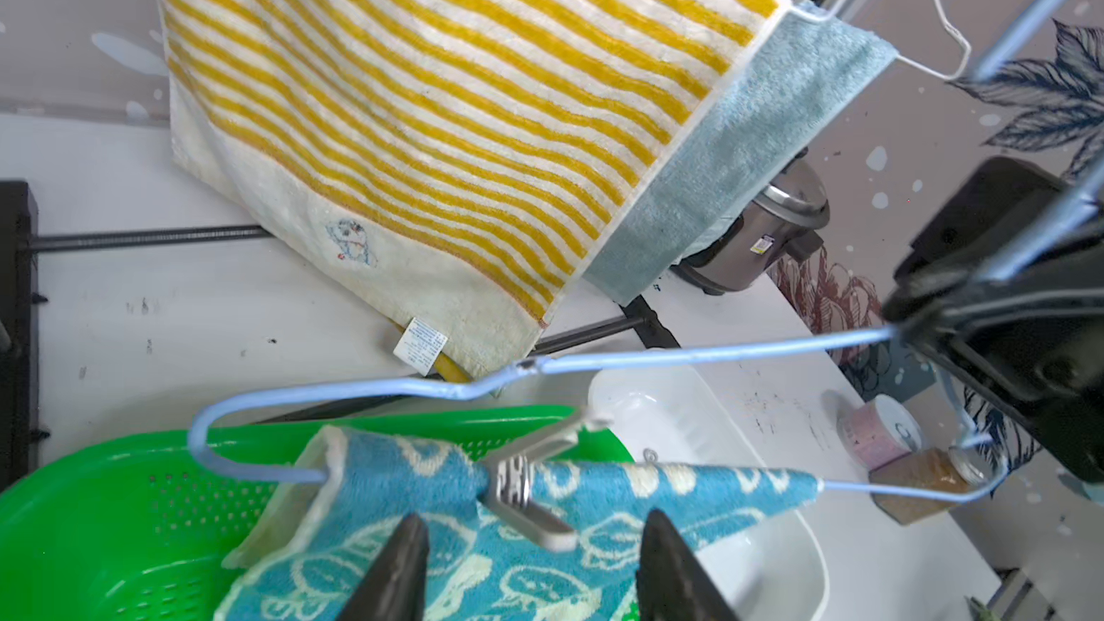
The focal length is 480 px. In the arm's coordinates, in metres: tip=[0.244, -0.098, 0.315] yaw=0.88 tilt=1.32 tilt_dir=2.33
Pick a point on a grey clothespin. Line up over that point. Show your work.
Grey clothespin: pixel (511, 482)
Going straight down, the gripper lands: below the picture
Gap right in the picture ≈ 0.018 m
Gap up in the picture ≈ 0.035 m
Picture right, in the arm's axes = (cos(yaw), sin(yaw)) = (cos(0.88), sin(0.88)) = (0.637, 0.771)
Picture up, in the arm's axes = (-sin(yaw), cos(yaw)) = (-0.771, 0.637)
Move = gap right * picture right + gap up * picture up = 0.018 * (0.637, 0.771) + 0.035 * (-0.771, 0.637) = (-0.016, 0.036) m
Target = tip + move = (0.244, -0.098) + (-0.016, 0.036) = (0.228, -0.062) m
Distance to move = sqrt((-0.016)^2 + 0.036^2) = 0.039 m
Lined up before moving (within 0.02 m)? 0.039 >= 0.02, so no
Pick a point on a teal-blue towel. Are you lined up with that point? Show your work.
Teal-blue towel: pixel (518, 579)
Going straight down, the gripper lands: below the picture
Gap right in the picture ≈ 0.058 m
Gap up in the picture ≈ 0.035 m
Picture right, in the arm's axes = (cos(yaw), sin(yaw)) = (cos(0.88), sin(0.88)) = (0.637, 0.771)
Picture up, in the arm's axes = (-sin(yaw), cos(yaw)) = (-0.771, 0.637)
Move = gap right * picture right + gap up * picture up = 0.058 * (0.637, 0.771) + 0.035 * (-0.771, 0.637) = (0.010, 0.067) m
Target = tip + move = (0.244, -0.098) + (0.010, 0.067) = (0.254, -0.031) m
Distance to move = sqrt(0.010^2 + 0.067^2) = 0.068 m
Lined up (within 0.02 m)? 0.068 >= 0.02, so no
